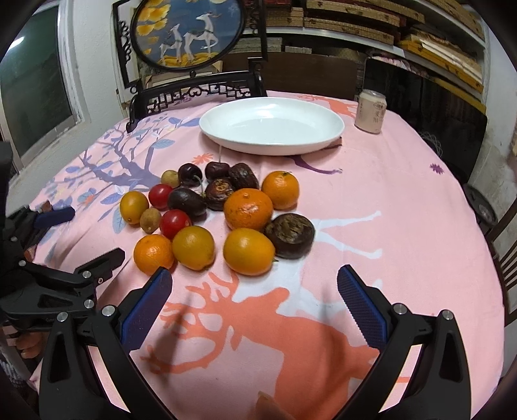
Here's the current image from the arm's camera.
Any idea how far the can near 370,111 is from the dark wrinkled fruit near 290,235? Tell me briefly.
About 351 millimeters apart.
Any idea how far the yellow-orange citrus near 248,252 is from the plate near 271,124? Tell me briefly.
About 295 millimeters apart.
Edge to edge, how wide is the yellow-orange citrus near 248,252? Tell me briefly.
Best guess: 40 millimeters.
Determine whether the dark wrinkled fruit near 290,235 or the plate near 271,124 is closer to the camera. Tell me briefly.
the dark wrinkled fruit
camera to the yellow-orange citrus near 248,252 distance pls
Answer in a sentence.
The camera is 143 millimeters from the yellow-orange citrus near 248,252.
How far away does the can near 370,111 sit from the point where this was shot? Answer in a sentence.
The camera is 325 millimeters from the can near 370,111.
